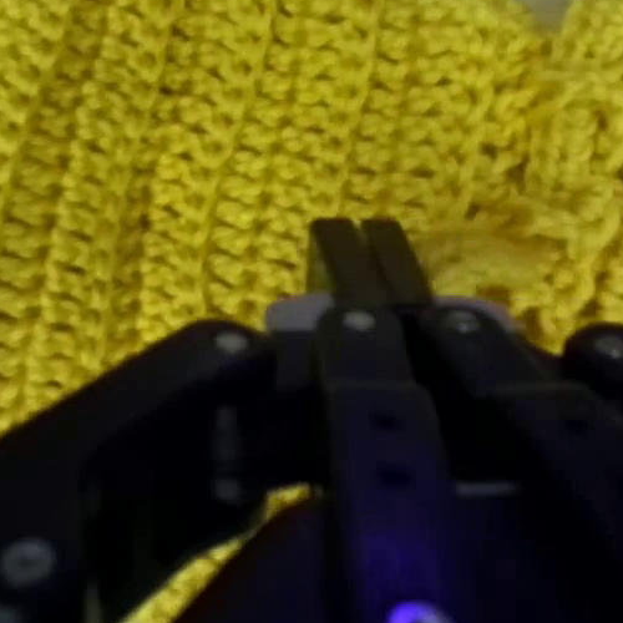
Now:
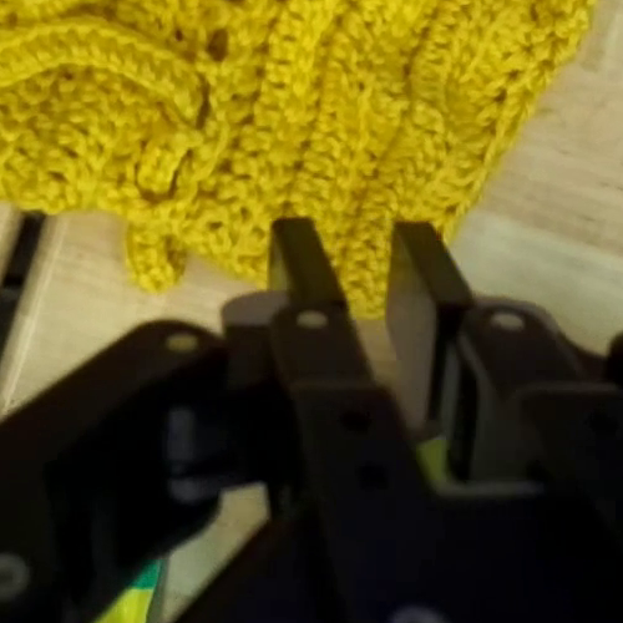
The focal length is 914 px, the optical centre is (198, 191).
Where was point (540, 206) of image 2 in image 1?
out of view
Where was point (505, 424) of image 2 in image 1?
on the gripper
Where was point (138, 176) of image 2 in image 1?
out of view
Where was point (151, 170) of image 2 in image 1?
hidden
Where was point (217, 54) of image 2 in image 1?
hidden
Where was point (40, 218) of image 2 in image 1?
out of view
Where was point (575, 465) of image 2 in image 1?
on the gripper
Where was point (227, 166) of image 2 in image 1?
hidden
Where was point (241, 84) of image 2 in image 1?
hidden
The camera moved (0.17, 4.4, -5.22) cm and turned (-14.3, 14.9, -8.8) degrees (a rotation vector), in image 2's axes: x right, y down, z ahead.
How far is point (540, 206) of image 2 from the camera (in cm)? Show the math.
In image 1: out of view, so can't triangulate
Depth by eye ≈ 30.2 cm
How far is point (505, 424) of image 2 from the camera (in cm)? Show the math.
In image 1: it moves with the camera, so can't triangulate
Depth by eye ≈ 11.4 cm
